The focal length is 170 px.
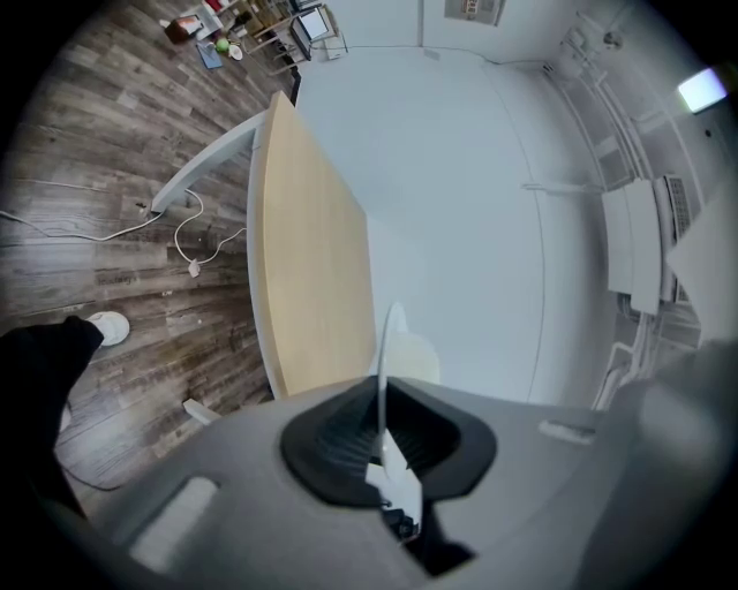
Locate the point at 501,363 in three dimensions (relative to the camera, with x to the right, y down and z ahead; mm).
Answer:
(1046, 570, 1172)

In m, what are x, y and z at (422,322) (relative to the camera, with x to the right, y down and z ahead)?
(0.364, 0.206, 1.225)

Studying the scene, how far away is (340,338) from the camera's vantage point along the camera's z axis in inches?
23.88

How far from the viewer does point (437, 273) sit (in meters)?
1.173

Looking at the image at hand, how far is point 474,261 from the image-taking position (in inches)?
44.31

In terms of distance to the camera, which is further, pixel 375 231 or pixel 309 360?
pixel 375 231

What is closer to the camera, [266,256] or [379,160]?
[266,256]

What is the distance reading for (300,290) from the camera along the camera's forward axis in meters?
0.375

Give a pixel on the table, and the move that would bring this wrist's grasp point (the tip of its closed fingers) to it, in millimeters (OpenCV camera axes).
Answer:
[310,254], offset (-166, -156, 317)

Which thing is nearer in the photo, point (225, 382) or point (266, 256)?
point (266, 256)

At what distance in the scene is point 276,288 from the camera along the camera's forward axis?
0.294 meters

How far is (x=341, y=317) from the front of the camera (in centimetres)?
63.3

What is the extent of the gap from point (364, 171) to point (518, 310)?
158.8 cm

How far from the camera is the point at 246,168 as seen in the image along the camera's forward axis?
2.993ft

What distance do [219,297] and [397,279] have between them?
1130mm

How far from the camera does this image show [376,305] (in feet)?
4.129

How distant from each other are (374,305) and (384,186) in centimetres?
88.8

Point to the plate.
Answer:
(392, 335)

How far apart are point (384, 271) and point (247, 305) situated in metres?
0.970
